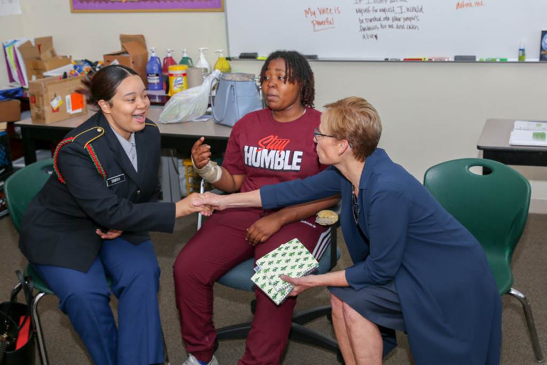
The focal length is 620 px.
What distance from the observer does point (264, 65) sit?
2.63 metres

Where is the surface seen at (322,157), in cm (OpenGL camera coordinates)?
(16, 8, -201)

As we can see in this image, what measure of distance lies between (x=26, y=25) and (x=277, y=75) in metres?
2.96

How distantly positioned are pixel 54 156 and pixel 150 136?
1.23ft

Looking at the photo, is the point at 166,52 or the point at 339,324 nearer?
the point at 339,324

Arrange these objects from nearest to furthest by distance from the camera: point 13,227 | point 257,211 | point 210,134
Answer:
1. point 257,211
2. point 210,134
3. point 13,227

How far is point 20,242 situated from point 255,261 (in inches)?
34.0

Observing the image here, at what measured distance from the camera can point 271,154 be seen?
2469mm

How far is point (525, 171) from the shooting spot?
3.89 metres

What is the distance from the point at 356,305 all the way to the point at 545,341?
1106 millimetres

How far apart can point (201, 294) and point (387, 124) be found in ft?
7.03

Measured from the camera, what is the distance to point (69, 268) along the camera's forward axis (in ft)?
7.11

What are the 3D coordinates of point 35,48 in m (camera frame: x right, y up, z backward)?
(-1.69, 0.95, -4.43)

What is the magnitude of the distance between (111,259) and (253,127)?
2.52 feet

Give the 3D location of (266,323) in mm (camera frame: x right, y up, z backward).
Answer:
(-23, -495, -2191)

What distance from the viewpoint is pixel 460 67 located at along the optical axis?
12.3 feet

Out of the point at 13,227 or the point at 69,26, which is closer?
the point at 13,227

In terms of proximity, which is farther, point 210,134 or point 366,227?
point 210,134

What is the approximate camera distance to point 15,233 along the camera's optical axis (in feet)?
12.5

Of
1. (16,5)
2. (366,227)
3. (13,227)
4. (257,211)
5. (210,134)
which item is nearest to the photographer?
(366,227)

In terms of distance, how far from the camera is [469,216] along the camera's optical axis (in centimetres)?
239

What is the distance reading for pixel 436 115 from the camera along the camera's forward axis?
3.89 meters

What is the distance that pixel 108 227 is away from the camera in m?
2.23
